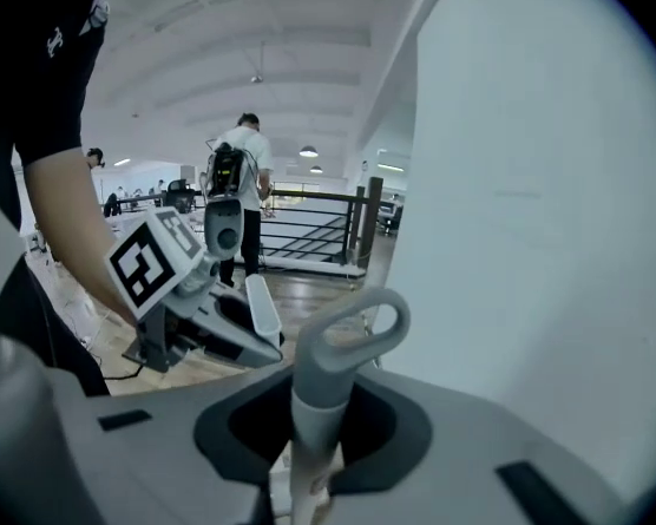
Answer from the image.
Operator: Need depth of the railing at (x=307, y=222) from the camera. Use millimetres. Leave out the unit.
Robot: 2234
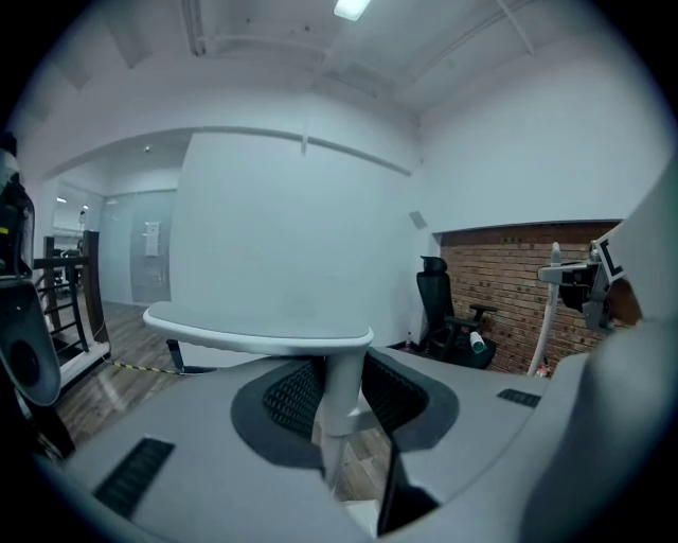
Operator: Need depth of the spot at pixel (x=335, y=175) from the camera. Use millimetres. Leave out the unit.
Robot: 1325
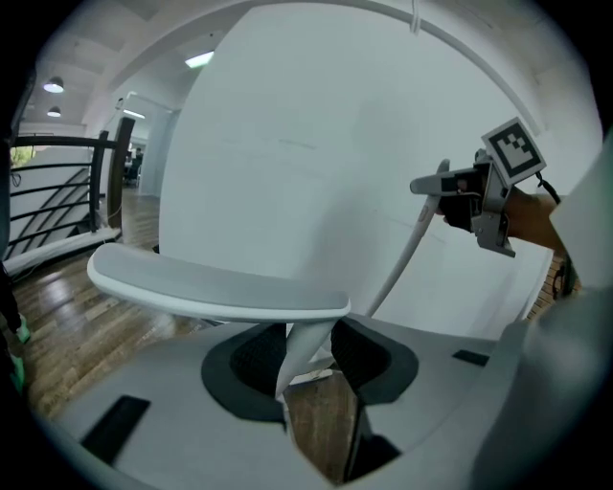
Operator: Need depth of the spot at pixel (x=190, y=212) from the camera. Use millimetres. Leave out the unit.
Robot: 558
